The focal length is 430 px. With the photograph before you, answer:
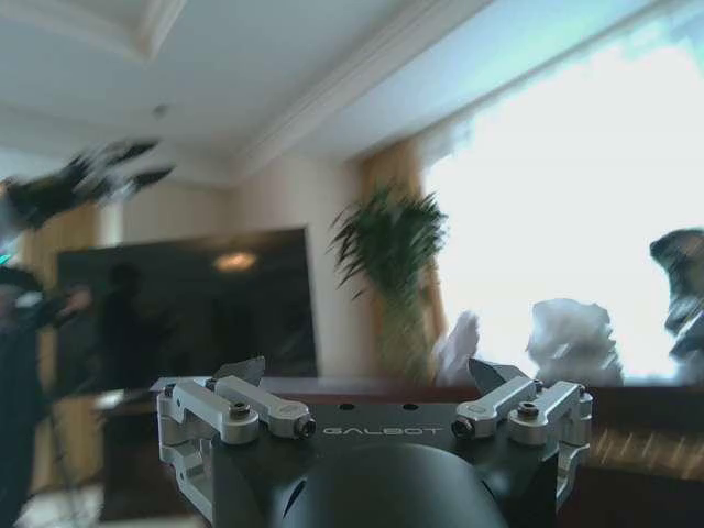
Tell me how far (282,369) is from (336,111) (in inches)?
62.78

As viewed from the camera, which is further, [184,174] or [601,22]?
[184,174]

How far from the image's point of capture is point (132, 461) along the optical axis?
2.445 meters

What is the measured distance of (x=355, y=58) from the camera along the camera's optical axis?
8.044 feet

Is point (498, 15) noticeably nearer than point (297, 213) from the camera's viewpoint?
Yes

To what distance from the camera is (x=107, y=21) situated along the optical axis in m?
2.180

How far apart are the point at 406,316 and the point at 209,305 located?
1.216 meters

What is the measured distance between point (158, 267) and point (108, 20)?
4.502 ft

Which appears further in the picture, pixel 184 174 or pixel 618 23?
pixel 184 174

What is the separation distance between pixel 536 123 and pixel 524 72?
0.306 metres

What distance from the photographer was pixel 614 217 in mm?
2234

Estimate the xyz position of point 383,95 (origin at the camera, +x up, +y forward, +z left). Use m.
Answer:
(0.993, 2.485, -0.208)

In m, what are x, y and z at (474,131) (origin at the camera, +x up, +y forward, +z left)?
(0.913, 2.896, -0.857)

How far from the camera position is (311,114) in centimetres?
278.4

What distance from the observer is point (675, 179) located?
204.5 centimetres

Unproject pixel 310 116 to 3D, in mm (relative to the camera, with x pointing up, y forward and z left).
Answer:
(980, 2795, 238)

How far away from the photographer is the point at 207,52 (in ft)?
7.507

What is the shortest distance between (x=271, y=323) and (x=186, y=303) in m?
0.544

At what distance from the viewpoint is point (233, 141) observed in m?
3.324

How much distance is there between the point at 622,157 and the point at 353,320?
1.954 m

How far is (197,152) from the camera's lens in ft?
11.212
